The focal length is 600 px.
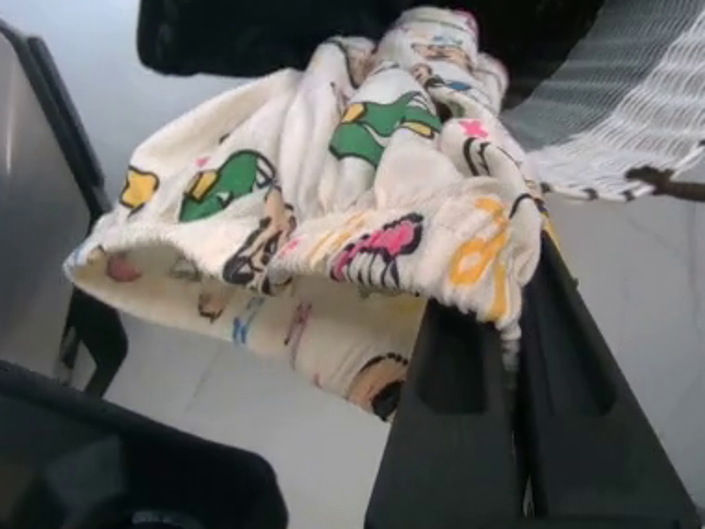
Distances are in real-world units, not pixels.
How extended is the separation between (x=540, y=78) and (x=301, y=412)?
0.567 metres

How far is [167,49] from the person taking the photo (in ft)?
1.128

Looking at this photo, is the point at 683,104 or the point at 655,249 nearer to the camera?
the point at 683,104

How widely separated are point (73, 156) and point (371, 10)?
12.08 inches

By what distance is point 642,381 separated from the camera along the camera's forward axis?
1040mm

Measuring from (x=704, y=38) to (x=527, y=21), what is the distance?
28.6cm

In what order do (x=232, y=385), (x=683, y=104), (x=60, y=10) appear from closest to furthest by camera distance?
1. (x=683, y=104)
2. (x=60, y=10)
3. (x=232, y=385)

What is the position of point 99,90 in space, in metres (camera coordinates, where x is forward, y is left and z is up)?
(0.729, 0.285, 0.200)

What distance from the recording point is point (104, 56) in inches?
28.31

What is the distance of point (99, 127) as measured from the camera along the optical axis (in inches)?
29.15

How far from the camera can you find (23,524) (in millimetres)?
304

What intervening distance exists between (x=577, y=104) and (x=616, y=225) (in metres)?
0.411

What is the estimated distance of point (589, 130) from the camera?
20.85 inches

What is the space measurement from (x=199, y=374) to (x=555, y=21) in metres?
0.650

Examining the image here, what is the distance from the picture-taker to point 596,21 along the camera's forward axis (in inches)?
25.50

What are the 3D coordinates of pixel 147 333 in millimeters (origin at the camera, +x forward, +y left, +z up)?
(822, 258, -88)

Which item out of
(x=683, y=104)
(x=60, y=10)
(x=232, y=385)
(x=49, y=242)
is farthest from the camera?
(x=232, y=385)

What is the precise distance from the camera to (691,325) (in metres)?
1.023

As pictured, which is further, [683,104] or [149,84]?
[149,84]

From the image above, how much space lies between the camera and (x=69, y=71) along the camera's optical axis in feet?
2.352

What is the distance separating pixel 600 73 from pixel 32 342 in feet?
1.964

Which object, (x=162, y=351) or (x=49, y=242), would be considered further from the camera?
(x=162, y=351)

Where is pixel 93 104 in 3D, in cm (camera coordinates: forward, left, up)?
(73.2, 29.2, 18.4)
